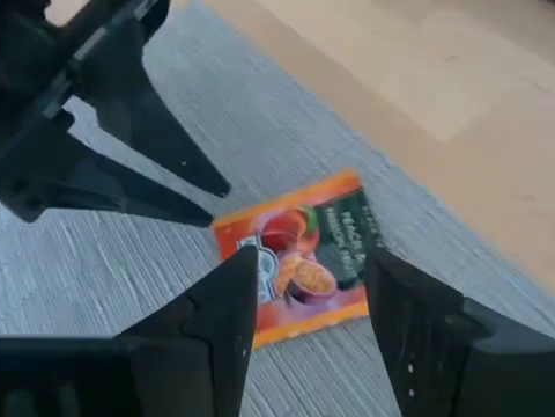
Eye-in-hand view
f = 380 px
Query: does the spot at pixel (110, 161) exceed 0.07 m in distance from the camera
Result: Yes.
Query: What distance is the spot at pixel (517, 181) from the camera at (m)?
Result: Around 0.154 m.
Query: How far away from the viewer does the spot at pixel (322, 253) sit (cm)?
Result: Around 16.6 cm.
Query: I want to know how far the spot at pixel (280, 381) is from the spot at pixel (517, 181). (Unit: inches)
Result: Around 4.9 in.
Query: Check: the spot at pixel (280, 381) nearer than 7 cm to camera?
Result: No.
